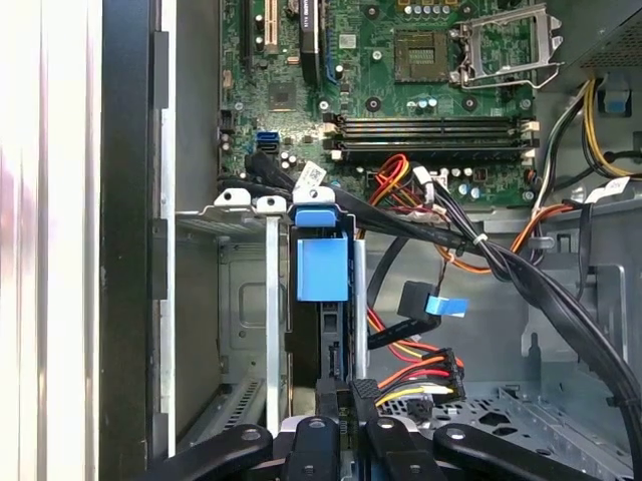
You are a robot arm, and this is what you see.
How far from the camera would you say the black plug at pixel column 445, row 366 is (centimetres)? 18.9 cm, roughly.
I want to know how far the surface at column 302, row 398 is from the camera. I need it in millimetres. That's 170 mm.
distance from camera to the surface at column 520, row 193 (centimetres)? 30.7 cm or so.
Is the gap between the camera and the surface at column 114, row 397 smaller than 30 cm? Yep.
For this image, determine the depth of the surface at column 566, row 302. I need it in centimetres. Maybe 21.6 cm.
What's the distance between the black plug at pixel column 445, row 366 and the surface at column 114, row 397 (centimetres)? The distance is about 14.3 cm.
